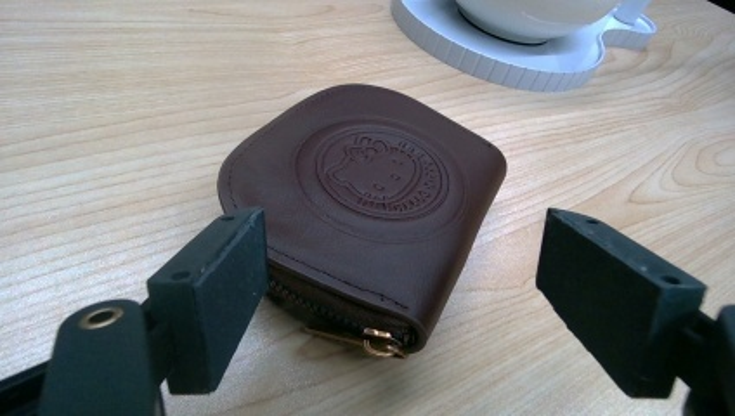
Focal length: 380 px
> For a two-finger grasp, how wide is the brown pouch? In cm, please.
The brown pouch has a width of 8.6 cm.
> What's the camera depth reading for the brown pouch? In cm, please.
Judging by eye, the brown pouch is 12.4 cm from the camera.
